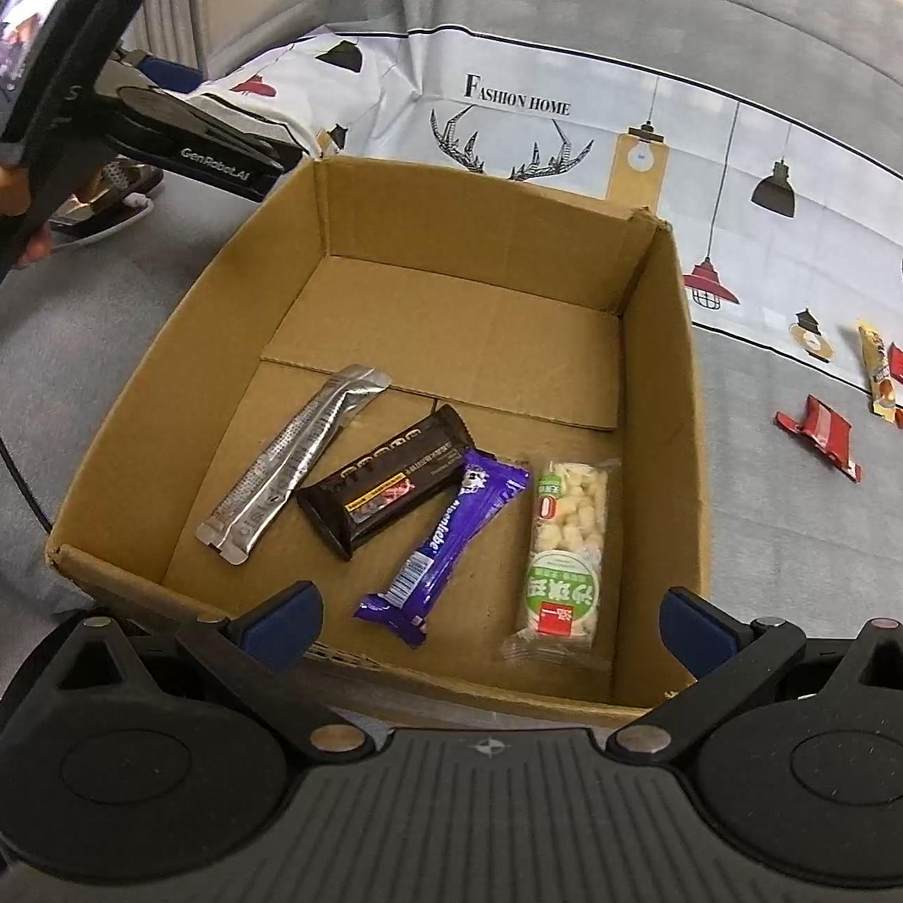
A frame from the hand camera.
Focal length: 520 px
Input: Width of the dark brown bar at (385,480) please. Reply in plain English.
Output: The width across the dark brown bar at (385,480) works out to 4 centimetres.
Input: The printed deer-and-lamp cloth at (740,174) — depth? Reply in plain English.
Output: From where the picture was taken, the printed deer-and-lamp cloth at (740,174) is about 48 centimetres away.
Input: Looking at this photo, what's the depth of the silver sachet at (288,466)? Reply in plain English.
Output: The silver sachet at (288,466) has a depth from the camera of 30 centimetres.
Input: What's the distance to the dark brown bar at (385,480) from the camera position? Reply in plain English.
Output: From the lens, the dark brown bar at (385,480) is about 30 centimetres away.
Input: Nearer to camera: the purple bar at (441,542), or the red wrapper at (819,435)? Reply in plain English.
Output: Of the purple bar at (441,542) and the red wrapper at (819,435), the camera is closer to the purple bar.
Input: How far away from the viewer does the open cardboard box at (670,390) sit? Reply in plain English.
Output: The open cardboard box at (670,390) is at a depth of 28 centimetres.
